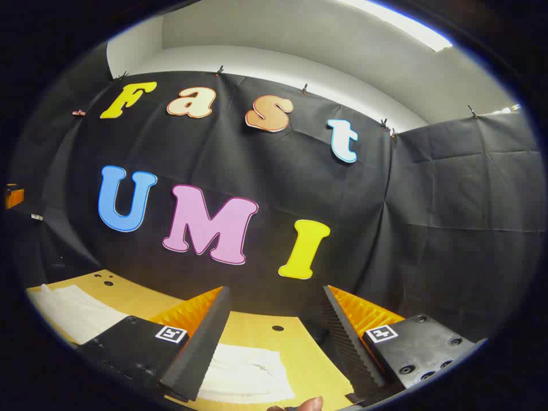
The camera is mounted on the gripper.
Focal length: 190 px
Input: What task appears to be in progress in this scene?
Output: No clear task; the open gripper faces a lettered backdrop.
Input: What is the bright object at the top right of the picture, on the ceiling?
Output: A ceiling light.
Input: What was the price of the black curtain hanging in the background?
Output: The photo cannot show its price.
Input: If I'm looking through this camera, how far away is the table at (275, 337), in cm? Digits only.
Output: 63.6
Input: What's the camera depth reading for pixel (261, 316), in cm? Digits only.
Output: 82.4
